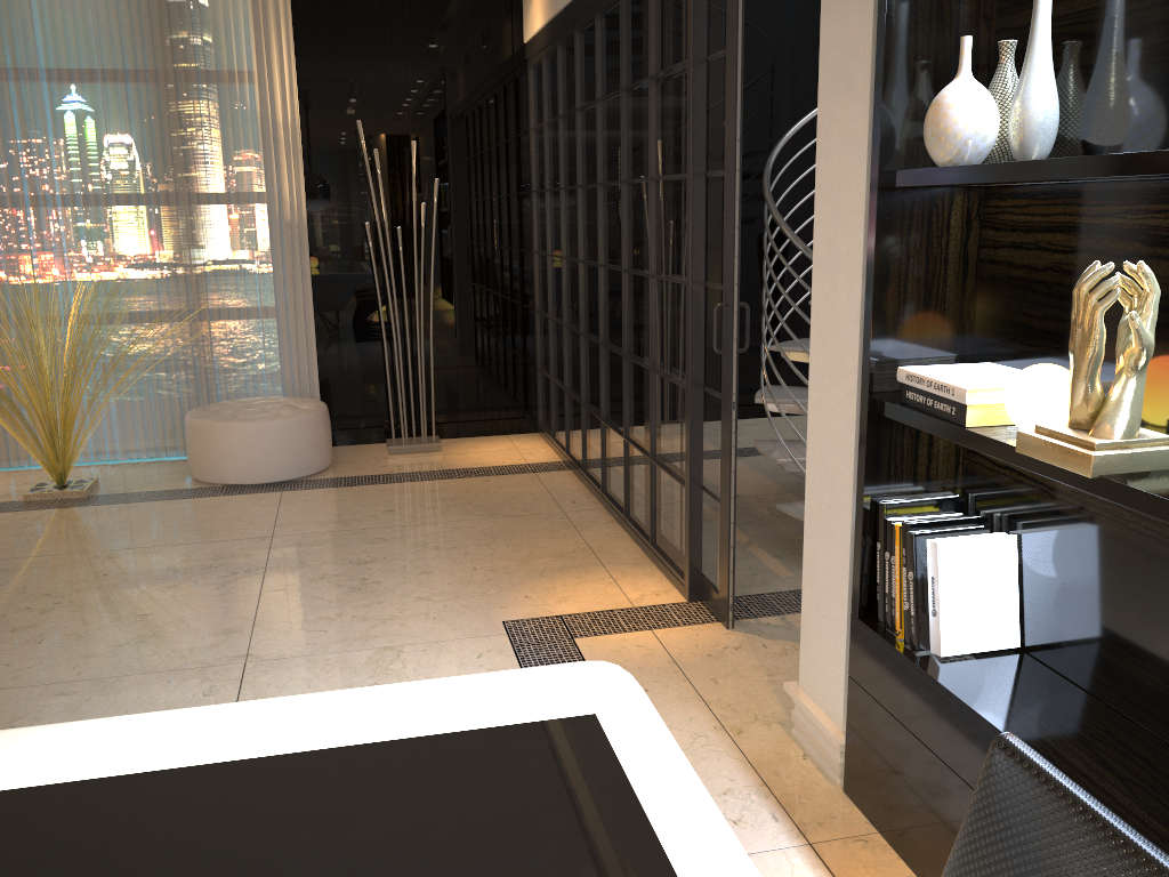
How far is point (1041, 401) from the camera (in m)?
1.685
